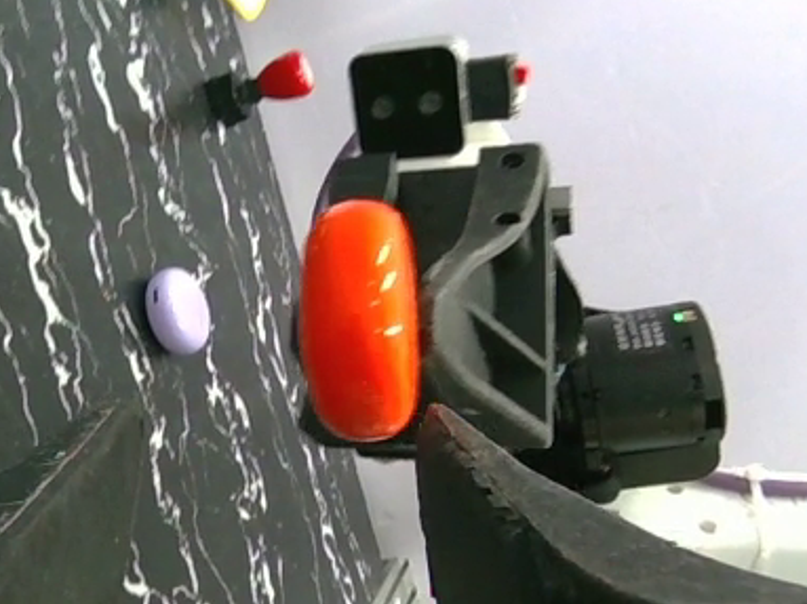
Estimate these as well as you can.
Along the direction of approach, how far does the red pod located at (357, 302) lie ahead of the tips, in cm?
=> 2.2 cm more.
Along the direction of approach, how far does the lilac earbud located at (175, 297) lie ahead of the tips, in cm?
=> 21.9 cm more.
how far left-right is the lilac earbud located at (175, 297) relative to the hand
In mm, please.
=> 59 mm to the left, more or less.
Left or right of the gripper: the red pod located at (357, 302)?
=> Right for the red pod located at (357, 302).
